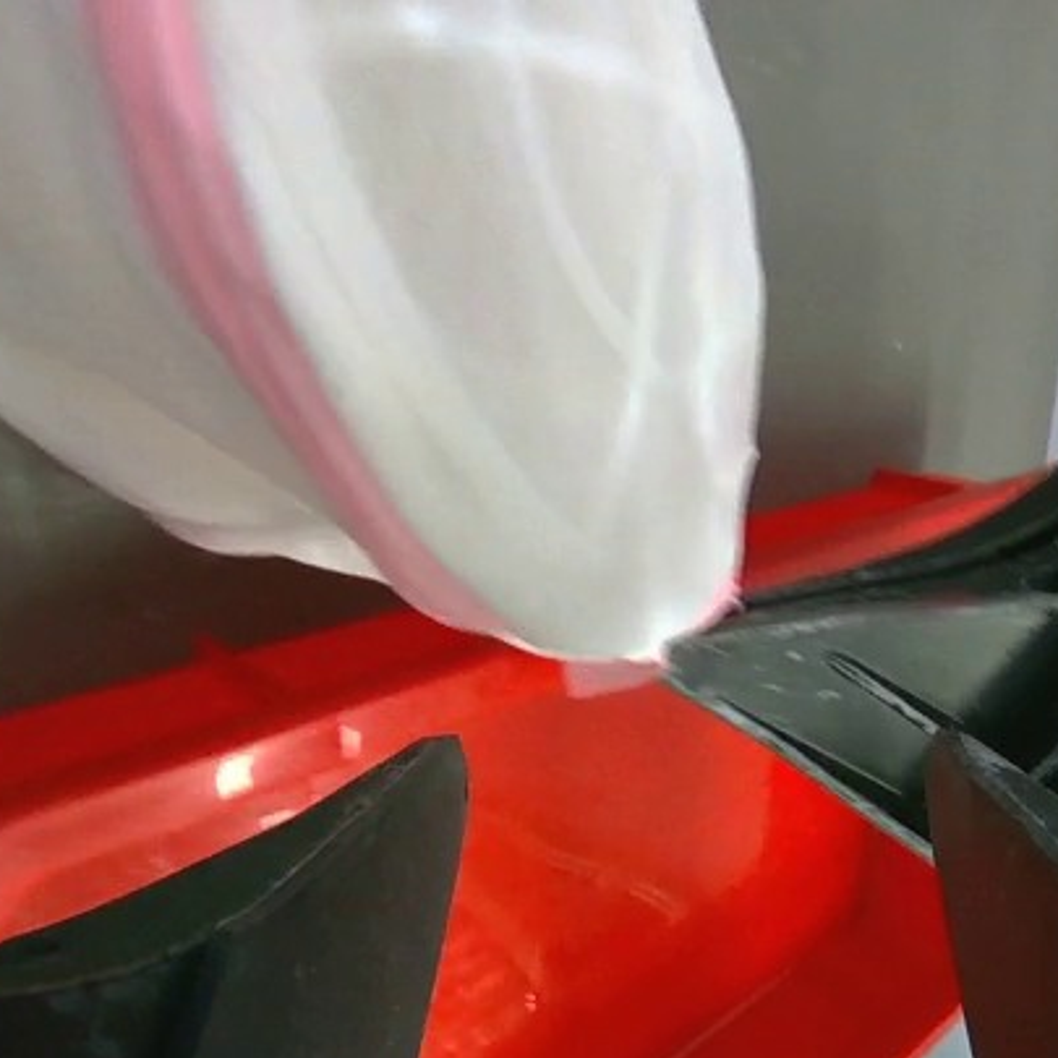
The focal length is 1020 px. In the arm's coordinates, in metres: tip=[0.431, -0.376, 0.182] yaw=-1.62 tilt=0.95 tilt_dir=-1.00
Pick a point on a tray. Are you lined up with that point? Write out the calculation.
Tray: pixel (542, 863)
Spot straight below the gripper: (222, 560)
Gap right in the image ≈ 0.096 m
Gap up in the image ≈ -0.139 m
Image right, in the arm's axes = (cos(yaw), sin(yaw)) = (cos(-1.62), sin(-1.62)) = (-0.049, -0.999)
Image up, in the arm's axes = (-sin(yaw), cos(yaw)) = (0.999, -0.049)
Move = gap right · image right + gap up · image up = 0.096 · (-0.049, -0.999) + (-0.139) · (0.999, -0.049) = (-0.144, -0.089) m
Target = tip + move = (0.431, -0.376) + (-0.144, -0.089) = (0.287, -0.465) m
Length of the move = √((-0.144)² + (-0.089)²) = 0.169 m
Lined up (within 0.02 m)? 0.169 ≥ 0.02, so no
